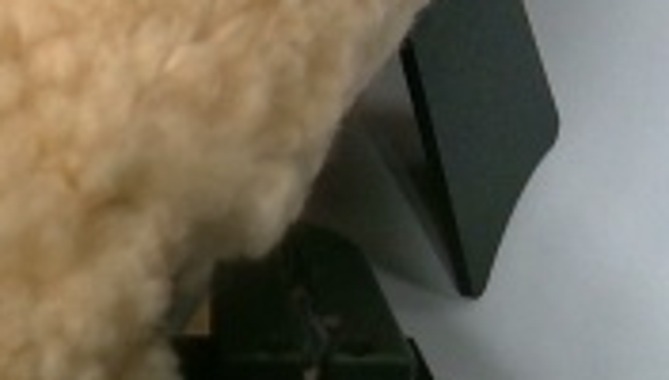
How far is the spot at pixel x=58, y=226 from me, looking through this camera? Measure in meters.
Around 0.08 meters.

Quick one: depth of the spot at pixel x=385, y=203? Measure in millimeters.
Looks like 192 millimeters.

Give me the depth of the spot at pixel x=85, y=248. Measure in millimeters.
Somewhere near 85 millimeters.

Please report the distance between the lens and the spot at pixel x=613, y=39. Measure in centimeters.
22 centimeters, roughly.

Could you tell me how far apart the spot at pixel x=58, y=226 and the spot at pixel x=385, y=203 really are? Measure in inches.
About 5 inches apart.

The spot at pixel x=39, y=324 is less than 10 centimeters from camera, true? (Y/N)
Y

